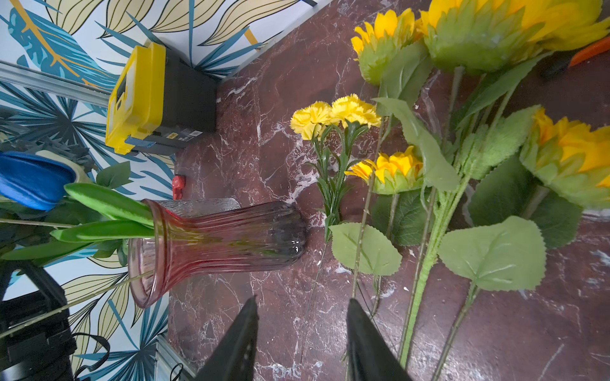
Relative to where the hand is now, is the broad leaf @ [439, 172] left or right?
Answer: Right
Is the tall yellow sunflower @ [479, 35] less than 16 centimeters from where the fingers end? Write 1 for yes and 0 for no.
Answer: 0
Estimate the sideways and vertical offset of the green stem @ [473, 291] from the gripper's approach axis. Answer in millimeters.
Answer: Right: 165 millimeters, down: 87 millimeters
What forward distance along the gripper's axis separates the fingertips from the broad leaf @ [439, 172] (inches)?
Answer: 4 inches
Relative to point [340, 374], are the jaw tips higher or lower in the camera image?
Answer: Higher
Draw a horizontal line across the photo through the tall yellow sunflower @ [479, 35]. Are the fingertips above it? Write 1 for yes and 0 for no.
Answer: 0
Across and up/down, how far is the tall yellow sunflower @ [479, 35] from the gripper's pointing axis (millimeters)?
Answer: Right: 137 millimeters, up: 112 millimeters
